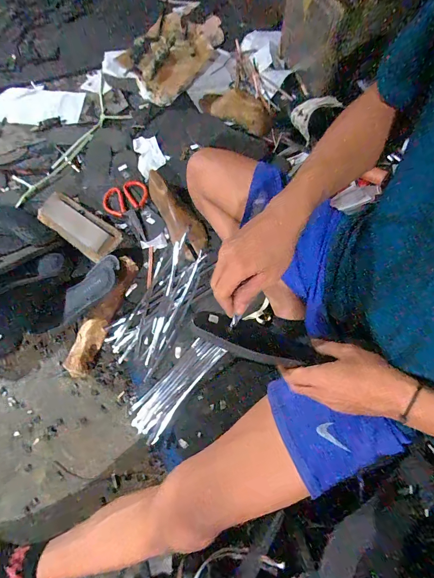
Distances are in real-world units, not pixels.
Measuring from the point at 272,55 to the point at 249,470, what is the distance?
1072 mm

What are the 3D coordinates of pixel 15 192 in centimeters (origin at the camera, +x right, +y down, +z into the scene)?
(-54.7, -26.0, 82.8)

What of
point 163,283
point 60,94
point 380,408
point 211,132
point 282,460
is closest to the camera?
point 380,408

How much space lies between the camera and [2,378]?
0.65m

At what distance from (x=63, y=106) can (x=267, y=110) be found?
61.7cm

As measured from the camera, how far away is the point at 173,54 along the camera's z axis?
0.83 metres

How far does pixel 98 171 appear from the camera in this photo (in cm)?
86.2

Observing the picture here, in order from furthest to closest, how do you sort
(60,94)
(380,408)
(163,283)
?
1. (60,94)
2. (163,283)
3. (380,408)

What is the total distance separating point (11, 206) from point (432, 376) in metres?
0.95

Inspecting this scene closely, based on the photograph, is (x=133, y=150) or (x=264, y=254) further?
(x=133, y=150)

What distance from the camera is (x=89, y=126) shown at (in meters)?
0.91

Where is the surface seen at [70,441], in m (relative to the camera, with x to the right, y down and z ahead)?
(-0.298, 0.312, 0.616)

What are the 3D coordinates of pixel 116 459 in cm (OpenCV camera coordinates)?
(-20.0, 33.7, 59.7)

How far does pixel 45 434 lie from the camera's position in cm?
61.7

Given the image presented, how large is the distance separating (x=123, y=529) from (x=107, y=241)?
0.53m

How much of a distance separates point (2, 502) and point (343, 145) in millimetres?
813

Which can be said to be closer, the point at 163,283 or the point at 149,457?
the point at 149,457

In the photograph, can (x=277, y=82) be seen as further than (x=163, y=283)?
Yes

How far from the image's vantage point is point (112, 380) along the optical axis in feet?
2.13

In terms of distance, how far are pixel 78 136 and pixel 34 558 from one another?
38.81 inches

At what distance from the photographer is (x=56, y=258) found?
679 millimetres

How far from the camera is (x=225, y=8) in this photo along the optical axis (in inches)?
39.50

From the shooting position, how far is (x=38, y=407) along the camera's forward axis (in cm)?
63.5
